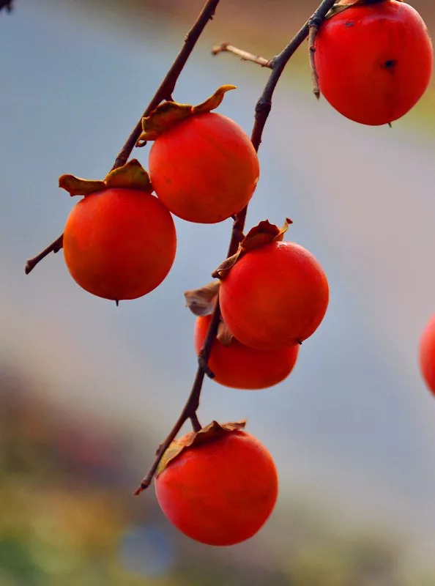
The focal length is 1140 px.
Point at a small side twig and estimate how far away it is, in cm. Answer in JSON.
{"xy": [311, 53], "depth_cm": 40.6}
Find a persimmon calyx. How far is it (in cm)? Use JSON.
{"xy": [176, 115], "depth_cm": 42.1}
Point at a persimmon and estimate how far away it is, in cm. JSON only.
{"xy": [218, 488], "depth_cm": 45.1}
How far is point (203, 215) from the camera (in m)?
0.412
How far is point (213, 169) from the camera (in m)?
0.406
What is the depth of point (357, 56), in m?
0.422
